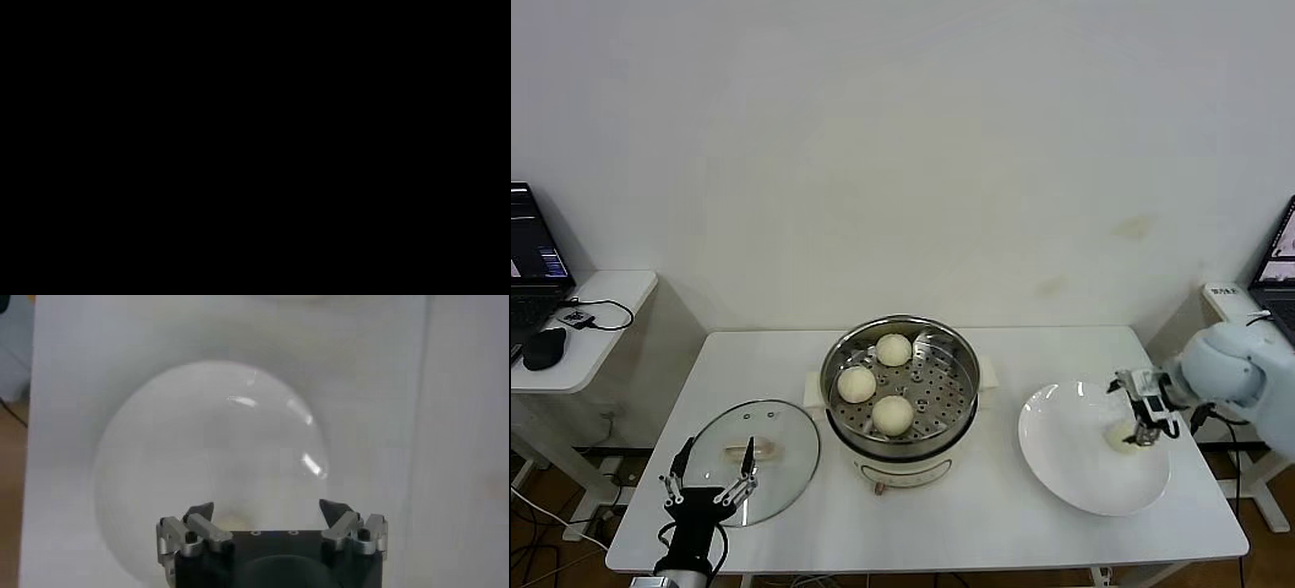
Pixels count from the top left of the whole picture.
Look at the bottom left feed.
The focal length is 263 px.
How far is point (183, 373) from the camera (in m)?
0.329
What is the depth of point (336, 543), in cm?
15.0
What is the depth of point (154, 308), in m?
0.328
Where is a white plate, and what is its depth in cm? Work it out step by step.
Pixel: (160, 447)
Opposite edges: (97, 504), (316, 423)
Apparent size = sqrt((316 - 97)^2 + (504 - 423)^2) = 233 px
Real size: about 30.6 cm
Distance = focal length * real size / apparent size = 263 * 30.6 / 233 = 34.5 cm
